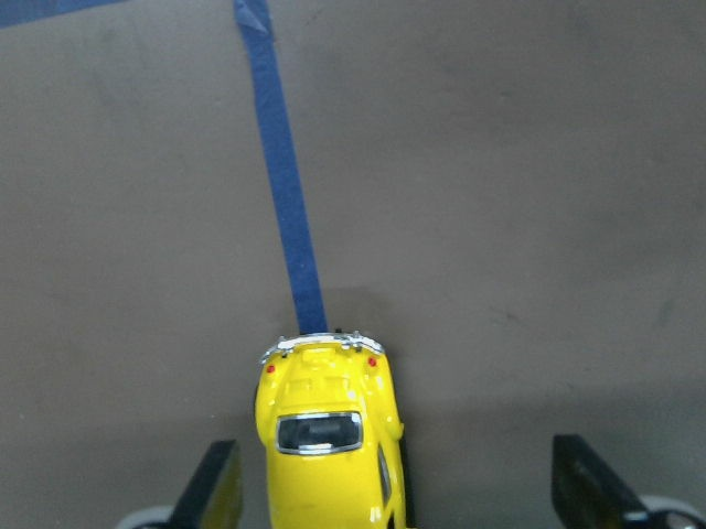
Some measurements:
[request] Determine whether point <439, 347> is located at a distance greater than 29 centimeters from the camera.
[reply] no
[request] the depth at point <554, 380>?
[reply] 17.2 centimeters
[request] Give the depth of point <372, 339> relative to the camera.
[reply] 17.5 centimeters
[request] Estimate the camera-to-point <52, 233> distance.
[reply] 18.2 centimeters
